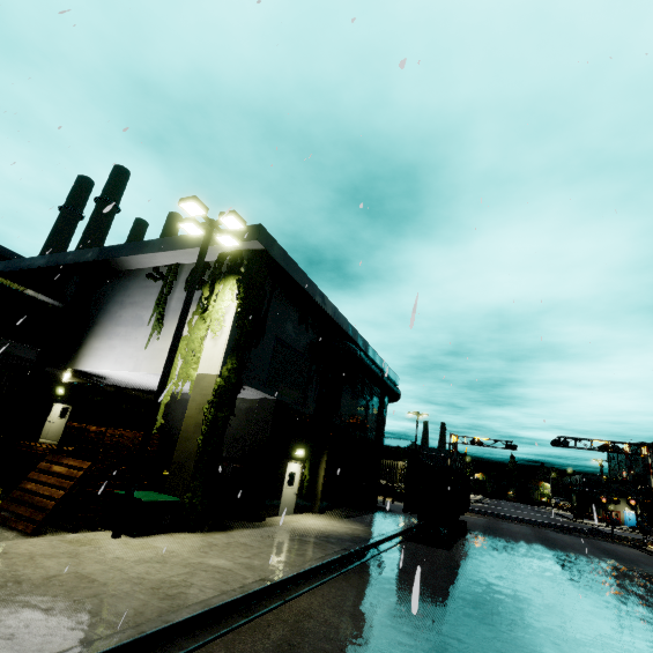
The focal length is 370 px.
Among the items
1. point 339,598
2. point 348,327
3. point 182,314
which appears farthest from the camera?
point 348,327

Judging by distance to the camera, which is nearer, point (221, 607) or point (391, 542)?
point (221, 607)

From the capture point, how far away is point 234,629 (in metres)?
6.18

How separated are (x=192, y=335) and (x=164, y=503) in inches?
237

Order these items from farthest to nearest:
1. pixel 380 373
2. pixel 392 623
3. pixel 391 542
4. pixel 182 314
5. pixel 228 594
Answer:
pixel 380 373, pixel 391 542, pixel 182 314, pixel 392 623, pixel 228 594

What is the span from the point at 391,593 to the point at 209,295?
11763 millimetres

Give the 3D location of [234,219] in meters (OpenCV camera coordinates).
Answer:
(-3.03, -3.51, 12.33)

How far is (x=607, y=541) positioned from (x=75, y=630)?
4297 cm

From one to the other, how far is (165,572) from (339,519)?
12.9 meters

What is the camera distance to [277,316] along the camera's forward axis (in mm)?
17043

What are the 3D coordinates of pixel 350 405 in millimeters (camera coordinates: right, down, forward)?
(1673, 5444, 25327)

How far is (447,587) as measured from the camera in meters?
10.6

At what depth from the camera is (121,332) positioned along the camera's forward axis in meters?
16.5

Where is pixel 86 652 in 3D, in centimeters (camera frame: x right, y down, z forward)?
(-296, 401, 450)

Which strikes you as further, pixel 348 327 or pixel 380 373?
pixel 380 373

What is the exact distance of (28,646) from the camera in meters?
4.49

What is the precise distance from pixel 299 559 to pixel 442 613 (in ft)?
12.7

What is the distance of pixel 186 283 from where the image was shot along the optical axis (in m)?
15.9

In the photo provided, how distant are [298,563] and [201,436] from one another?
4847mm

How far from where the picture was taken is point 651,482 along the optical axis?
32.5 metres

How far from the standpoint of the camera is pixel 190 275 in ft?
52.3

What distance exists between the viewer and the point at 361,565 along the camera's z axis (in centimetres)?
1157

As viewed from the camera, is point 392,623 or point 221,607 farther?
point 392,623
